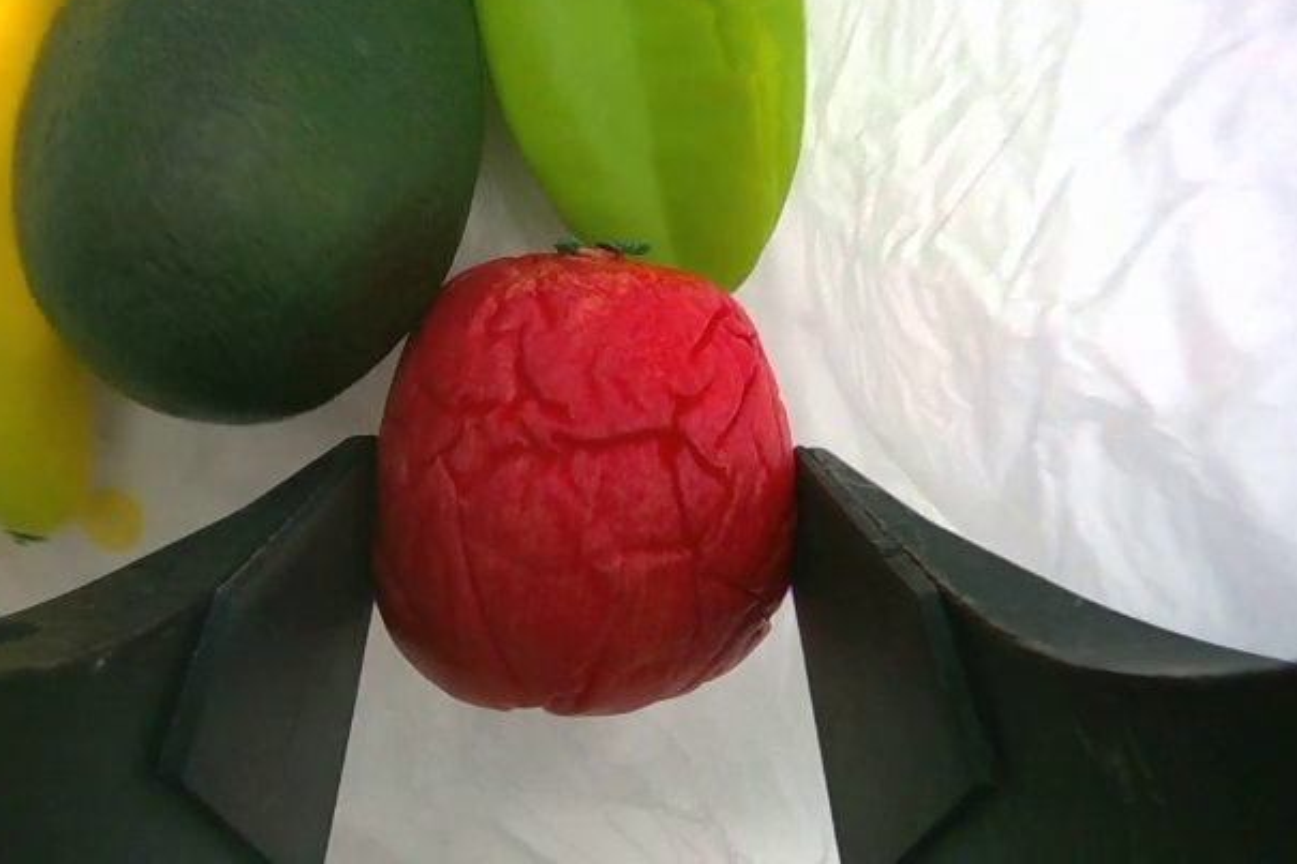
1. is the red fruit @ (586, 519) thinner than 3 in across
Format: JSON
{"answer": true}
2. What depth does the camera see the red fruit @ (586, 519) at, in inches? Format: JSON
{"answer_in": 4.5}
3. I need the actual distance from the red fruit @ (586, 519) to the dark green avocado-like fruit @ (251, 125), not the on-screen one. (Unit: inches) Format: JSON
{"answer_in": 2.6}
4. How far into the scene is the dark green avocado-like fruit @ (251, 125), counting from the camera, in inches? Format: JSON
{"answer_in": 4.7}
